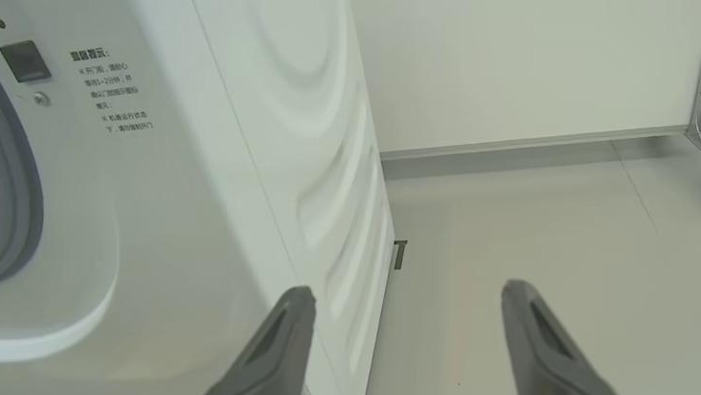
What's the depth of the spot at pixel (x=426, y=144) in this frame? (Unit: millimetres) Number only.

965

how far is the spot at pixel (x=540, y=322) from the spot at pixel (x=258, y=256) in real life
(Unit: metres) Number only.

0.272

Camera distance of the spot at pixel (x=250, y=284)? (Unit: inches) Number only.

13.7

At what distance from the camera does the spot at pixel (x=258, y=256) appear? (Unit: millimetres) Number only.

345

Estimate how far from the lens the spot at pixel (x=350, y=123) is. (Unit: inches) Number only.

23.6

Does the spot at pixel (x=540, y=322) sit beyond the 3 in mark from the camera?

yes

